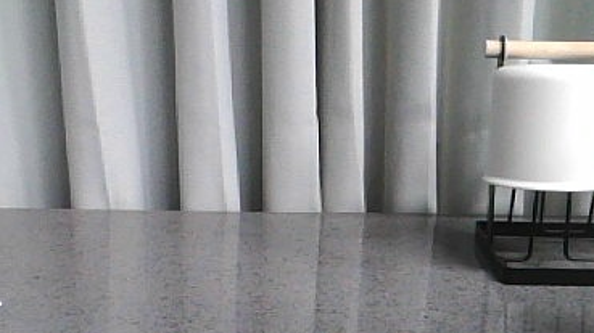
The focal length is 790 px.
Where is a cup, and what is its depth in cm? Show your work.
Pixel: (549, 140)
Endpoints: (573, 65), (573, 190)
Apparent span = 190 − 65 = 125 px
True span ≈ 8.7 cm
Distance from the camera = focal length × true span / apparent span = 790 × 8.7 / 125 = 55.0 cm
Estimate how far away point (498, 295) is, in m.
0.572
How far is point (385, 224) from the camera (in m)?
0.750
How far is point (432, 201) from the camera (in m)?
0.808
